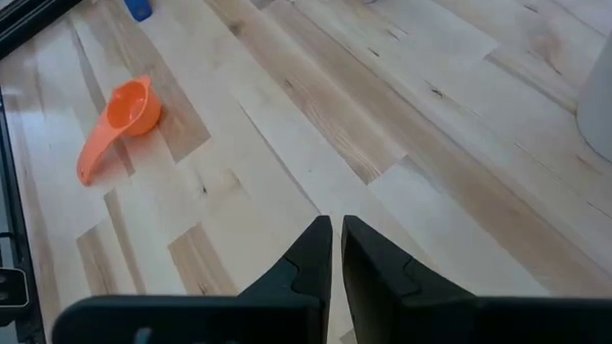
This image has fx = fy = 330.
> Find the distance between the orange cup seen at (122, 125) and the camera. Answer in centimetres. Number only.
35.4
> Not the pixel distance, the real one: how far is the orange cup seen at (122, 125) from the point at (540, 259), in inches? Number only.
15.5
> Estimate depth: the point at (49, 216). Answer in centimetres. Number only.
37.2
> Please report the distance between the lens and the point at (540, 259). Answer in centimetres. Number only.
22.1
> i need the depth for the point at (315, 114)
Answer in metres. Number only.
0.322
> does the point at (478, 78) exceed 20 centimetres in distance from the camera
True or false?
true
